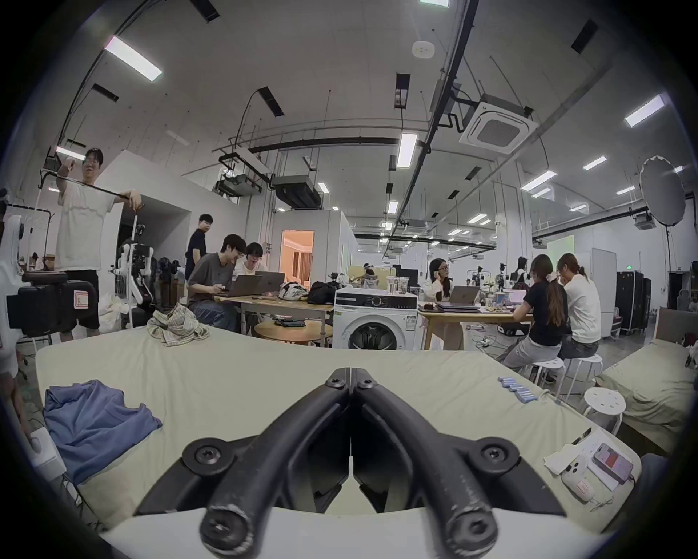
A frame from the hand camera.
The range from the camera to the spot at x=321, y=273 is 6.49 metres.
The depth of the spot at x=446, y=303 is 1.59 metres.
Of the spot at x=283, y=320 and the spot at x=327, y=303, nearest the camera position is the spot at x=327, y=303.
The spot at x=309, y=359 appears at a camera distance of 0.89 metres.
The camera sees the spot at x=170, y=260 at a depth of 3.93 metres.
The camera's distance to the spot at x=275, y=147 comes out to 3.71 metres.
Between the spot at x=283, y=320 and the spot at x=170, y=260, the distance is 4.34 metres.
